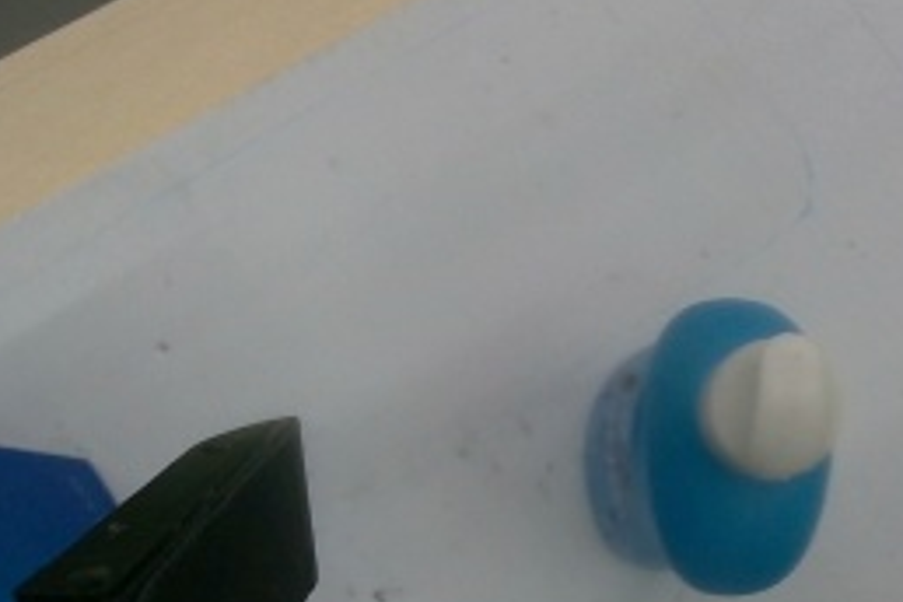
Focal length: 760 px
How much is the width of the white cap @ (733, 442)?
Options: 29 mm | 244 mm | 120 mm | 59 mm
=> 29 mm
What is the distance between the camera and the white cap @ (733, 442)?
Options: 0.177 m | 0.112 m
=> 0.177 m
